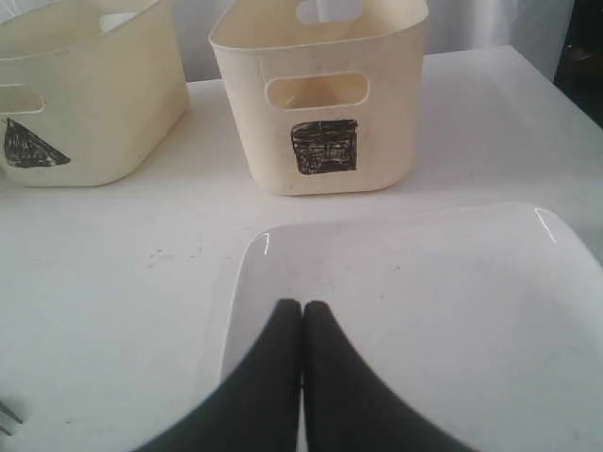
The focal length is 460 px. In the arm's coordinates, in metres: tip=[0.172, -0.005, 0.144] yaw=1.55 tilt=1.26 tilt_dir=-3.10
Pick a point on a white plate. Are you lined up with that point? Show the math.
White plate: at (472, 306)
Where the gripper would land if lowered vertically: below the picture
Offset right in the picture ≈ 0.093 m
Offset up in the picture ≈ 0.132 m
Picture right, in the arm's axes = (cos(yaw), sin(yaw)) = (cos(1.55), sin(1.55)) = (0.021, 1.000)
Picture up, in the arm's axes = (-sin(yaw), cos(yaw)) = (-1.000, 0.021)
Move = offset right × picture right + offset up × picture up = 0.093 × (0.021, 1.000) + 0.132 × (-1.000, 0.021) = (-0.130, 0.096) m
New position = tip + move = (0.172, -0.005) + (-0.130, 0.096) = (0.042, 0.091) m
Distance to move = √((-0.130)² + 0.096²) = 0.162 m
Lined up (within 0.02 m)? 0.162 ≥ 0.02, so no
